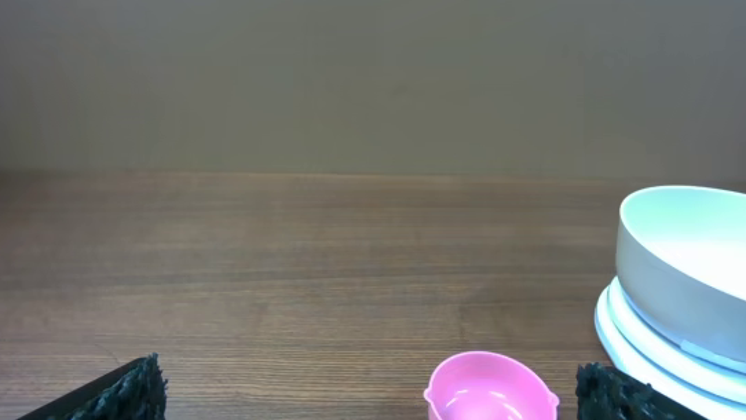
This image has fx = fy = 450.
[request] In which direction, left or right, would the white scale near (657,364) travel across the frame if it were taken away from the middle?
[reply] right
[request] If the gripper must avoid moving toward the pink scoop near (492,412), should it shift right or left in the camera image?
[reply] left
